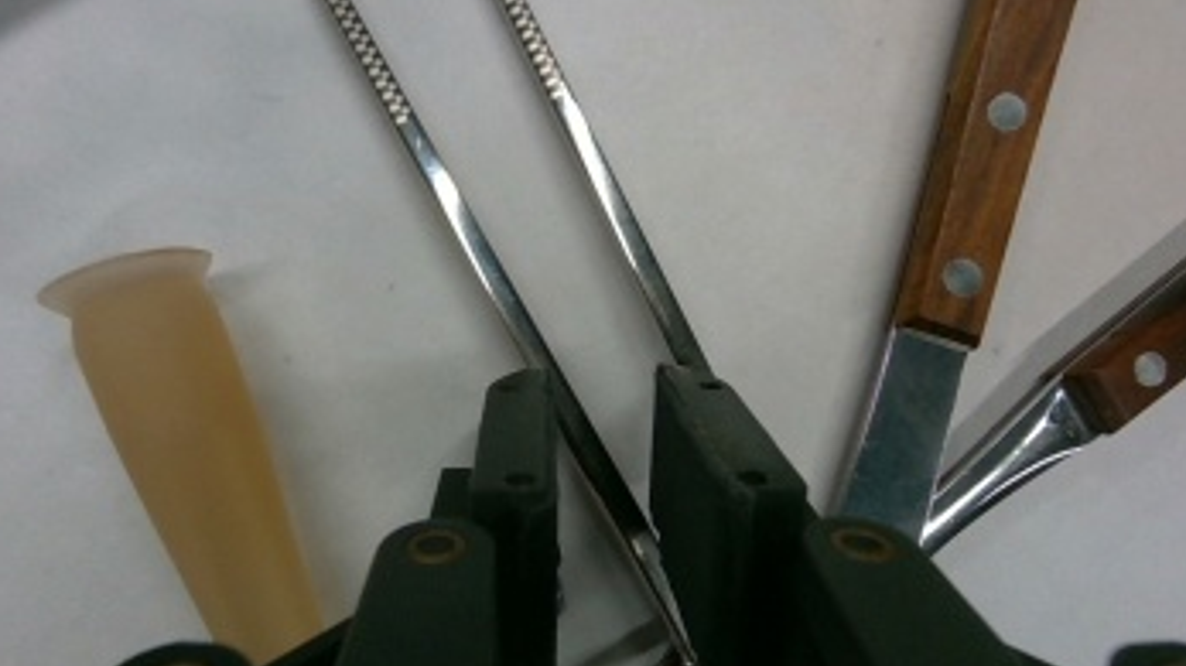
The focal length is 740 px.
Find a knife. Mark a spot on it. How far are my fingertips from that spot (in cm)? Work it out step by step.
Where the fingertips would meet: pixel (606, 426), depth ≈ 11.4 cm
Knife: pixel (914, 397), depth ≈ 11.9 cm
Forward = object depth − fingertip depth = 11.9 − 11.4 = 0.5 cm
Right of the fingertips ≈ 5.0 cm
Down from the fingertips ≈ -0.4 cm
Straight-line distance = √(forward² + right² + down²) = √(0.5² + 5.0² + (-0.4)²) = 5.0 cm
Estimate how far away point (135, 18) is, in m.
0.106
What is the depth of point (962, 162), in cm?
11.8
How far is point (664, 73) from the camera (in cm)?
11.9
